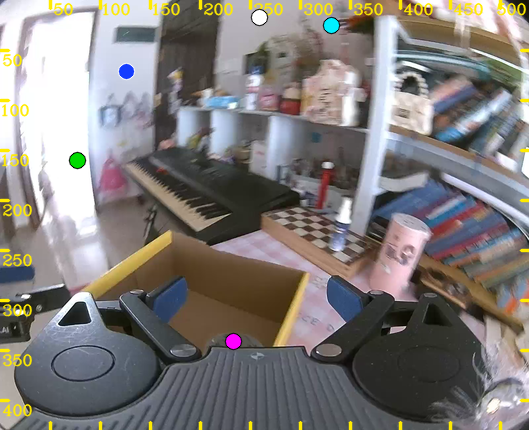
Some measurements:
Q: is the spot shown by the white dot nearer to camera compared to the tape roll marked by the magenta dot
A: no
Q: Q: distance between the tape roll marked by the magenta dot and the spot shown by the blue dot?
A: about 99.0 inches
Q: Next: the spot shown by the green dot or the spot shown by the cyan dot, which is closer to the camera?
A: the spot shown by the cyan dot
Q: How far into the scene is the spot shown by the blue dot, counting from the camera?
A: about 71.9 inches
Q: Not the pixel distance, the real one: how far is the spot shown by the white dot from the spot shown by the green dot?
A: about 84.9 inches
